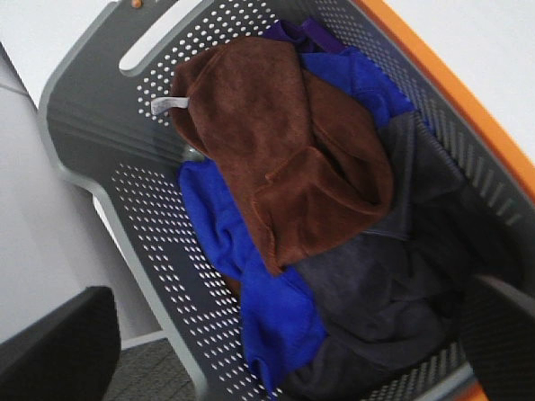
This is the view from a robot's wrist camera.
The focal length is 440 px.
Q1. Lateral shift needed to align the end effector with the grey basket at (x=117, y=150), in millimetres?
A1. Left 163 mm.

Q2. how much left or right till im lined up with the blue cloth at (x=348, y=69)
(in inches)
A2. Right 2.5 in.

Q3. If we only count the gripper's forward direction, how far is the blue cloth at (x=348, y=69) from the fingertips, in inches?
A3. 12.9 in.

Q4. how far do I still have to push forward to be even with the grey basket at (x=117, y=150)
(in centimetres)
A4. 33.2 cm.

